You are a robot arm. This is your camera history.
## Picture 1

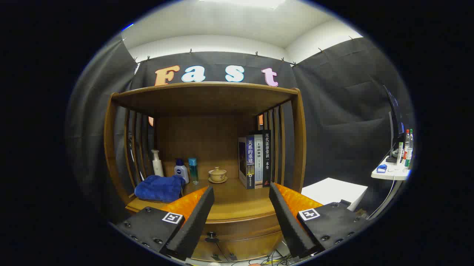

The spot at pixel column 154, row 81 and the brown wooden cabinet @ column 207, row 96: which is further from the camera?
The spot at pixel column 154, row 81
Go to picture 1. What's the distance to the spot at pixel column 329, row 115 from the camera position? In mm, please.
About 860 mm
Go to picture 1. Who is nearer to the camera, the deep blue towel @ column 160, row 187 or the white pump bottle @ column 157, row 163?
The deep blue towel
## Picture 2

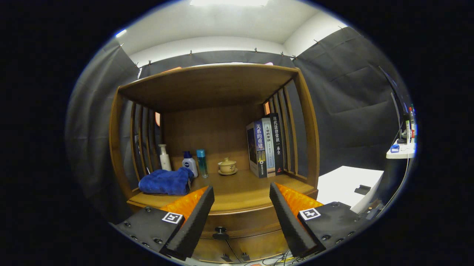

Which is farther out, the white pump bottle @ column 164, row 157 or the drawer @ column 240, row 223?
The white pump bottle
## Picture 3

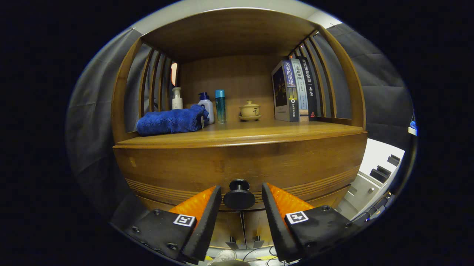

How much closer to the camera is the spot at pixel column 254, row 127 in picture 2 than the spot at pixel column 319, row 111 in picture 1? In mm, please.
539 mm
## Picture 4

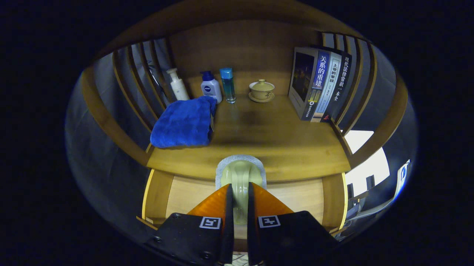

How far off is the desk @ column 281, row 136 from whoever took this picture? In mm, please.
About 271 mm
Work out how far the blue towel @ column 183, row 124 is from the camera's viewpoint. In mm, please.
About 245 mm
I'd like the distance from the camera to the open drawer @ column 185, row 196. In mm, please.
About 288 mm
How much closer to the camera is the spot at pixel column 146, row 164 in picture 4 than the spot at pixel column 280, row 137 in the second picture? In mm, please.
173 mm
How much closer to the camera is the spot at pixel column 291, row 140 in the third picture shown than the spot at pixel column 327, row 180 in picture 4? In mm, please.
106 mm
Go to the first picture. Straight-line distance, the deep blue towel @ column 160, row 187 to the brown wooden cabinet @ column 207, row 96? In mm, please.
About 350 mm
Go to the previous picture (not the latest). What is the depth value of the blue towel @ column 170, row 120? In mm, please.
About 210 mm
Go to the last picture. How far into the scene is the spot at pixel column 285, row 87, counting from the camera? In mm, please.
About 377 mm
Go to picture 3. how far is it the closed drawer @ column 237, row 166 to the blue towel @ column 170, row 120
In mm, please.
About 167 mm
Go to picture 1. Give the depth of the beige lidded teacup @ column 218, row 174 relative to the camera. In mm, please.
About 463 mm
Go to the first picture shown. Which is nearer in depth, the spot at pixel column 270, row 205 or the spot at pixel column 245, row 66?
The spot at pixel column 270, row 205
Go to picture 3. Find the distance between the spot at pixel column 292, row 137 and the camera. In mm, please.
About 149 mm
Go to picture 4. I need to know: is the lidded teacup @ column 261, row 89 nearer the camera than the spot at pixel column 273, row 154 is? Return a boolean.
False
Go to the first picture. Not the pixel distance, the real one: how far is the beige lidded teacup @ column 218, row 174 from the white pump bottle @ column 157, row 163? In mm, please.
About 267 mm
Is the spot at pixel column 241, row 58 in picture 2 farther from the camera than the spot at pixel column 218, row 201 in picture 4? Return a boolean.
True
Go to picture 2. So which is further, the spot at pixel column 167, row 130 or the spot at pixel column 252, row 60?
The spot at pixel column 252, row 60
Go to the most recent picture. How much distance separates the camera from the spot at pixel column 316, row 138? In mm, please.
About 258 mm
